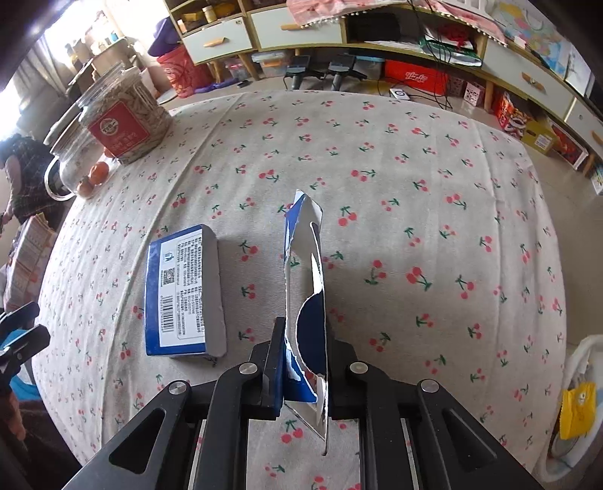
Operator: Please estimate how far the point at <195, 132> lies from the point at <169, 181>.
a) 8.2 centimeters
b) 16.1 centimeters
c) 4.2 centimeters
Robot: a)
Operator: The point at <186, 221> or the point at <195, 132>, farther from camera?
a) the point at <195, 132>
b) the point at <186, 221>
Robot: a)
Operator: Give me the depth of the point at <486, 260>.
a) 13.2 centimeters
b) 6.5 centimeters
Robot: a)
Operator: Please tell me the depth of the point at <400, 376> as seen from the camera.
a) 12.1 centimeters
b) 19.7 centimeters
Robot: a)
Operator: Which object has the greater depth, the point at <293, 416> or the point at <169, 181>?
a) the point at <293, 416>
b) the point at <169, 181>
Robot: b)
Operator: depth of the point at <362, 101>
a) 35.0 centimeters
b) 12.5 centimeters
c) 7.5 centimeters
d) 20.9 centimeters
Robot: d)
